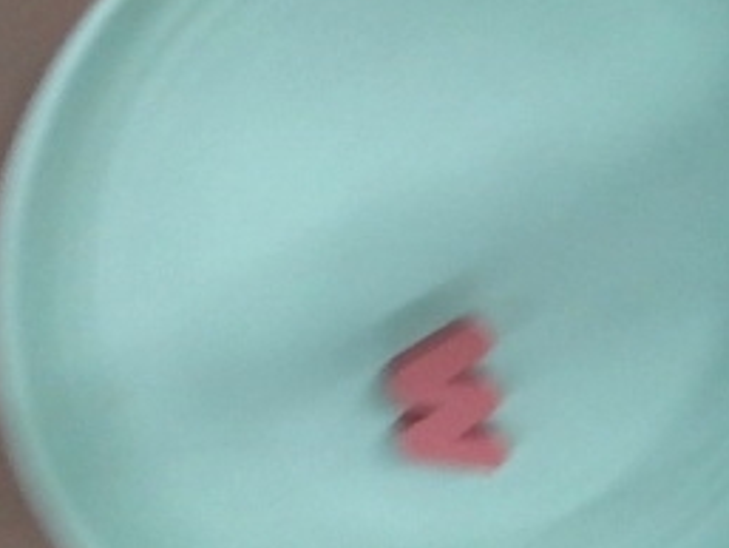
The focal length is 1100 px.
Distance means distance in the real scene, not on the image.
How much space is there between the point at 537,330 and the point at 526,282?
0.012 metres

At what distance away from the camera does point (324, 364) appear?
0.246 metres

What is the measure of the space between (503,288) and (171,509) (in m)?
0.089

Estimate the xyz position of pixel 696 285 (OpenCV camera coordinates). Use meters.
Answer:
(0.075, 0.002, 0.253)

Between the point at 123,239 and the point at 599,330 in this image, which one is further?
the point at 599,330

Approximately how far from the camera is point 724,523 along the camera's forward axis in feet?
0.871

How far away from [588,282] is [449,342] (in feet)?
0.112

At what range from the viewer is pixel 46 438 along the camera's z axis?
221 millimetres

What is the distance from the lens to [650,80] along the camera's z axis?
23.7 centimetres

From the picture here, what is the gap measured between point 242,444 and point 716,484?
113 mm

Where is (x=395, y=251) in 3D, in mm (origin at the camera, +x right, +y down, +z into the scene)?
(7, -5, 241)

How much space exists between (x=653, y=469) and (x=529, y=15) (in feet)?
0.368

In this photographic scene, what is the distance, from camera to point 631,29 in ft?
0.762

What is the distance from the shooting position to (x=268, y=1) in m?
0.218

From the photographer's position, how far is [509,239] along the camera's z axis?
0.244m

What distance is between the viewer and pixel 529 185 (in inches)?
9.47

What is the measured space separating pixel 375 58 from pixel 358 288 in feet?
0.165

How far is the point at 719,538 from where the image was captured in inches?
10.46

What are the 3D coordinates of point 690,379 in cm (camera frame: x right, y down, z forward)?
(7.6, 2.4, 26.1)
